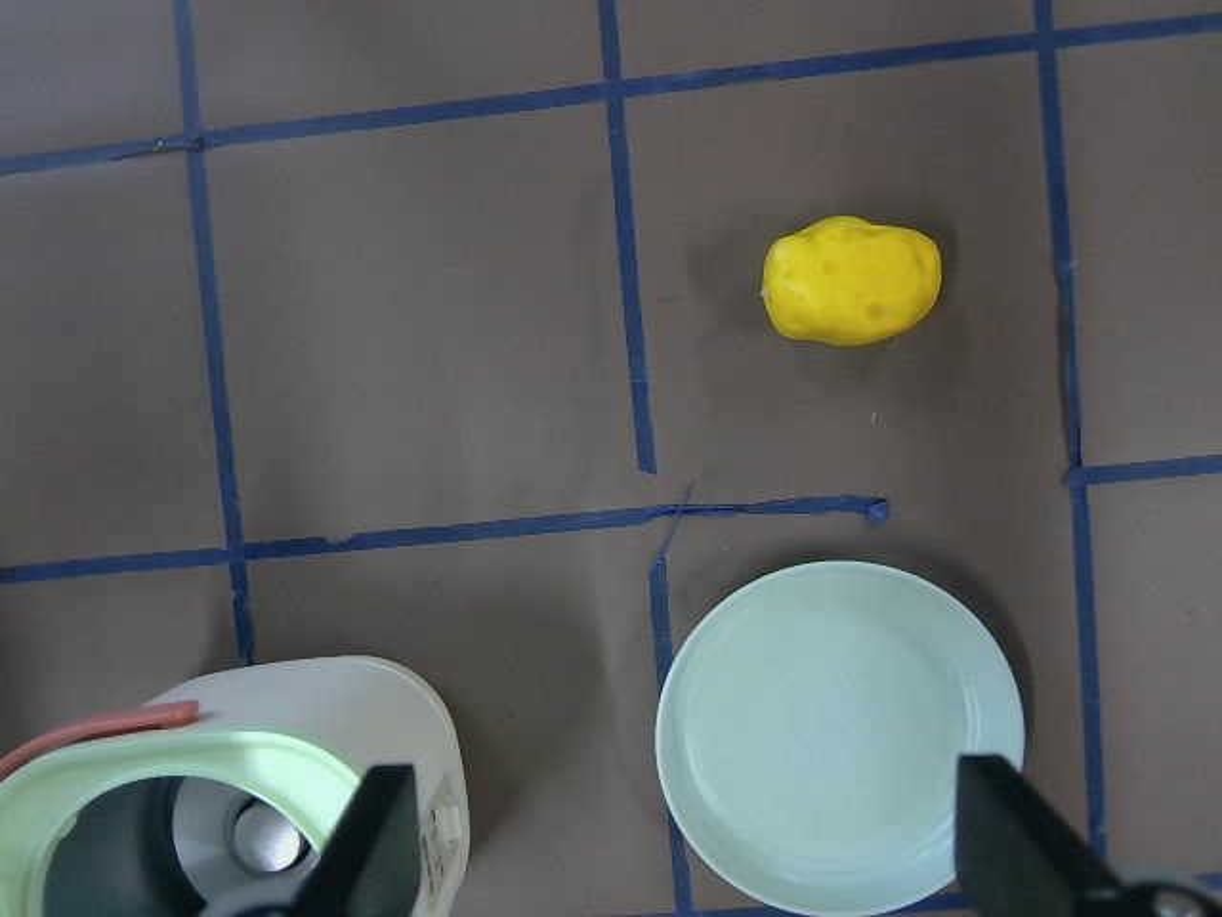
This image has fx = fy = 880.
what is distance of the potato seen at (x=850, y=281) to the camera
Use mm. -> ~433 mm
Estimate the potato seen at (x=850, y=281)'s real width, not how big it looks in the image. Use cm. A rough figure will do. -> ~9 cm
